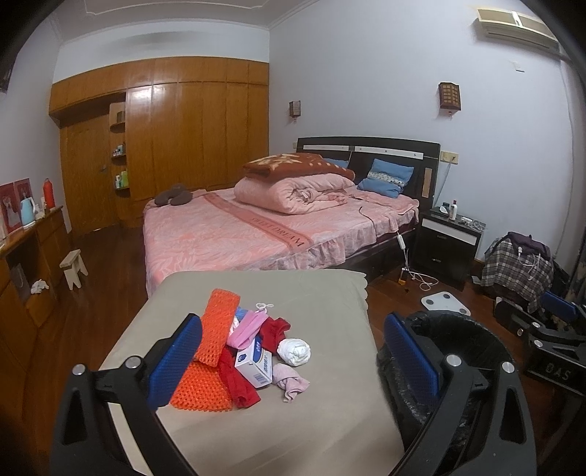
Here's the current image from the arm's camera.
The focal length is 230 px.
- depth from camera for the surface at (157, 90)
Use m. Reply in plain English.
- 2.08 m or so.
- Guess how far the surface at (362, 355) is from the lens. Use m. Reply in plain English.
- 0.38 m or so.
- i need the depth for the surface at (290, 118)
Use m. Reply in plain English.
- That's 2.88 m.
- please estimate depth for the surface at (358, 317)
Use m. Reply in plain English.
- That's 0.48 m.
- How far back from the lens is the surface at (242, 302), in m? Reply in plain English.
- It's about 0.52 m away.
- What distance separates the surface at (242, 302) from the surface at (358, 317), in m? Reply in plain English.
- Approximately 0.28 m.
- Is the surface at (393, 125) further back in the scene than the surface at (357, 155)?
- No.
